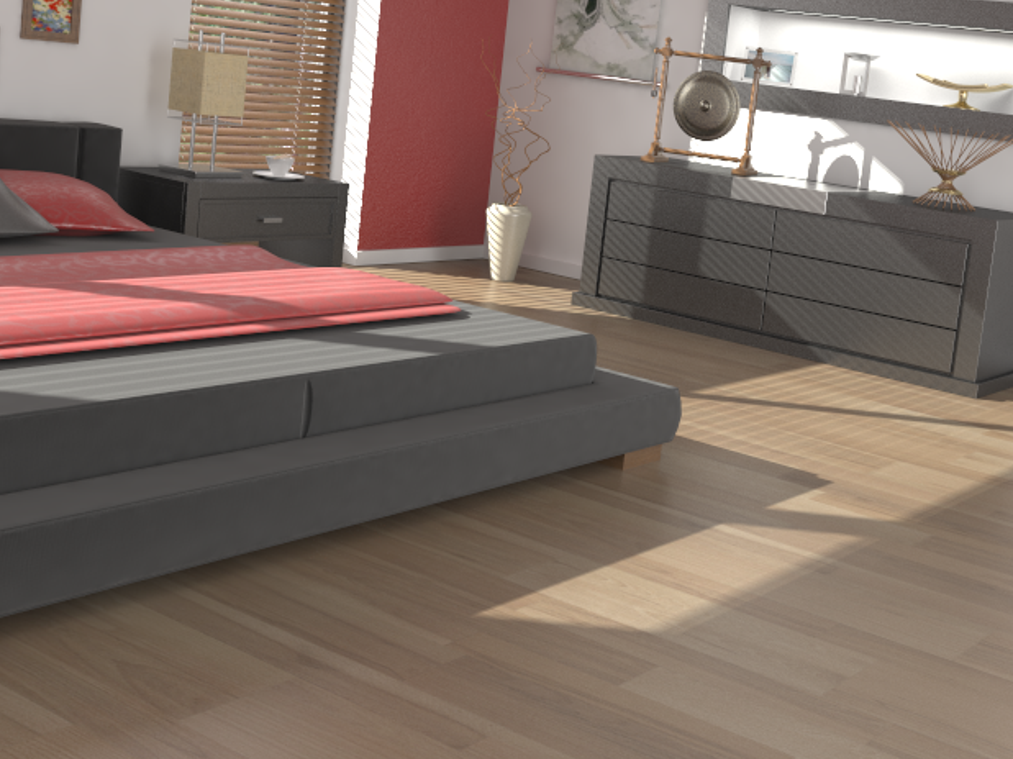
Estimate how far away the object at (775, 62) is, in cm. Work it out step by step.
Edge pixels: (744, 67), (794, 67)
Physical span ≈ 20.9 cm
Span in pixels = 794 - 744 = 50 px
Focal length ≈ 1450 px
Distance = focal length × physical span / span in pixels = 1450 × 20.9 / 50 = 606.1 cm
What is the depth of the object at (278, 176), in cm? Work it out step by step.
Edge pixels: (252, 173), (306, 177)
Physical span ≈ 19.2 cm
Span in pixels = √((306 - 252)² + (177 - 173)²) = 54 px
Distance = focal length × physical span / span in pixels = 1450 × 19.2 / 54 = 515.6 cm
